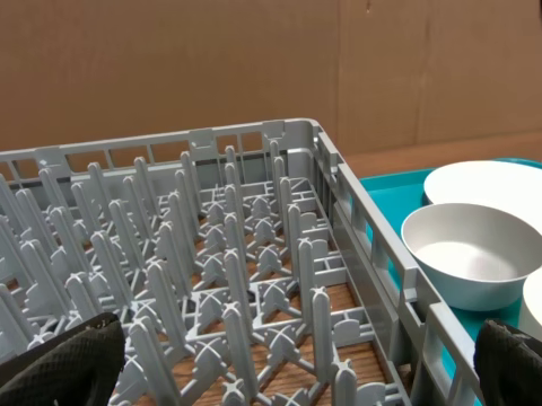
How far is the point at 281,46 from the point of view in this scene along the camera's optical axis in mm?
527

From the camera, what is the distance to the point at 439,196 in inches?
17.60

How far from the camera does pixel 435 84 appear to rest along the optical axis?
1.908 ft

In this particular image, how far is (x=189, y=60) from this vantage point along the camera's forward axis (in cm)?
52.4

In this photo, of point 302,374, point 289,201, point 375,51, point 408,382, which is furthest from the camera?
point 375,51

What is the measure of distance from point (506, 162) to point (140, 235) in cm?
50.0

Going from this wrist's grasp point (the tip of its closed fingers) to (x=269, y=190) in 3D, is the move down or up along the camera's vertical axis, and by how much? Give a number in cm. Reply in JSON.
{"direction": "up", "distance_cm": 5.2}

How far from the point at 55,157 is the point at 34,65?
13.6 centimetres

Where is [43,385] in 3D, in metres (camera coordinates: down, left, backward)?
(0.033, 0.042, -0.070)

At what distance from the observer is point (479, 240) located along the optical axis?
0.35 m

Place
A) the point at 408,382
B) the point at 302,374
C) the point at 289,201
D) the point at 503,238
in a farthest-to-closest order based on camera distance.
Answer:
the point at 289,201 → the point at 503,238 → the point at 302,374 → the point at 408,382

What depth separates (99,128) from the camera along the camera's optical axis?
55.5 centimetres

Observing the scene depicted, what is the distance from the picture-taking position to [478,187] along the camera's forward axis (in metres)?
0.46

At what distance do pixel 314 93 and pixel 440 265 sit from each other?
334mm

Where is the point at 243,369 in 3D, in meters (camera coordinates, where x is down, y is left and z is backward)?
(0.108, 0.018, -0.240)

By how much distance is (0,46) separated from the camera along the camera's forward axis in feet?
1.63

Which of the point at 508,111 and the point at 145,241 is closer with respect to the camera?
the point at 145,241

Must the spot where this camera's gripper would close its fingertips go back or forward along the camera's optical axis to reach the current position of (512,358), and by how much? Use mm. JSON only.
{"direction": "back", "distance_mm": 19}

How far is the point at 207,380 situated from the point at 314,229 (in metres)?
0.20

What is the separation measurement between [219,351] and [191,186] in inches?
9.63

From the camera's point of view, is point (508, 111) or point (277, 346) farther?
point (508, 111)

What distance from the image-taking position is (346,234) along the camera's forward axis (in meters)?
0.34

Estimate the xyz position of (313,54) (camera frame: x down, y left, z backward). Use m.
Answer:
(-0.219, -0.063, -0.538)

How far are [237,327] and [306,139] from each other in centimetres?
31.9

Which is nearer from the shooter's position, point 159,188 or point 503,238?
point 503,238

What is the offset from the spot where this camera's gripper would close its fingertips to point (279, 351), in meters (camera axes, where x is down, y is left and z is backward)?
(0.074, 0.001, -0.171)

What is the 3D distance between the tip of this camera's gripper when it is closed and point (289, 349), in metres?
0.18
